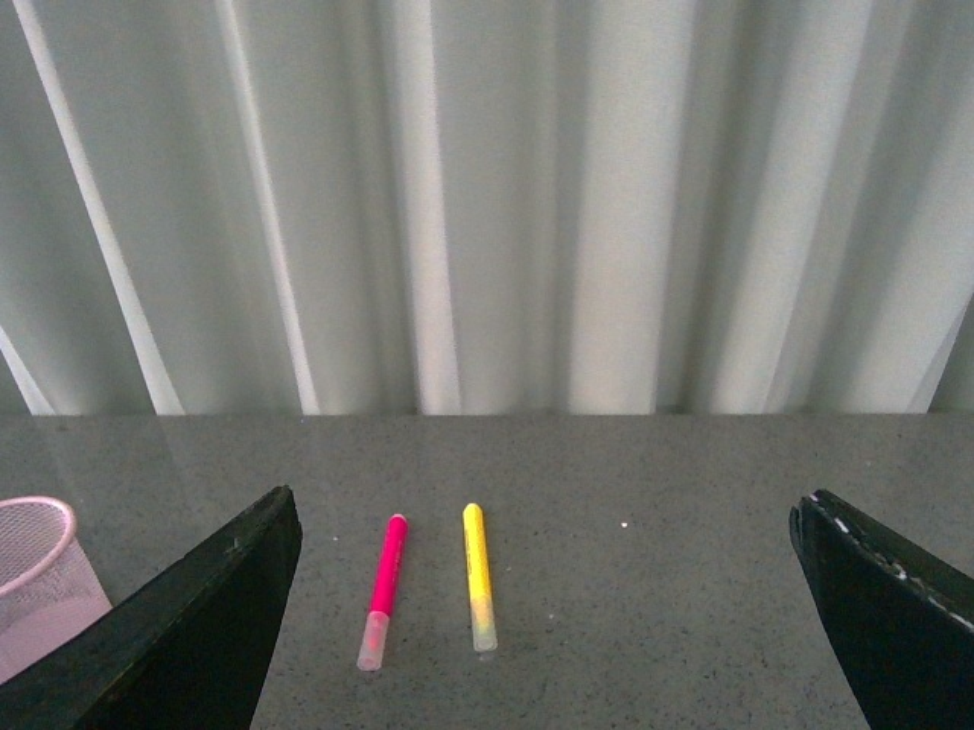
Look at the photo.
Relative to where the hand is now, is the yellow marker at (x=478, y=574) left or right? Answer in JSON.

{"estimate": "left"}

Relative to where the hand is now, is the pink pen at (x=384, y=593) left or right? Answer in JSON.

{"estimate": "left"}

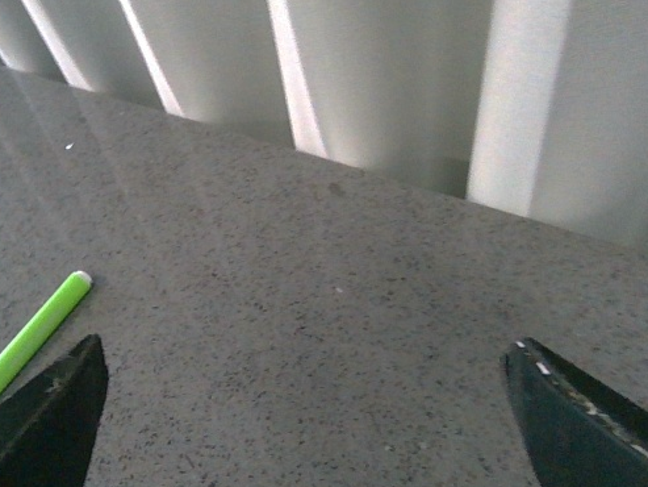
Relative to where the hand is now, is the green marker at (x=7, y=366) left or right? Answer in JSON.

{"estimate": "left"}

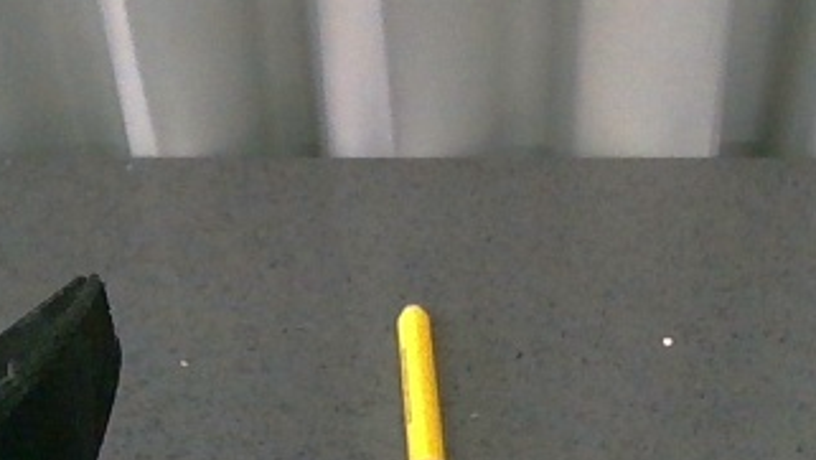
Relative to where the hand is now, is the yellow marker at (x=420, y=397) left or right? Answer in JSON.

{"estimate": "left"}

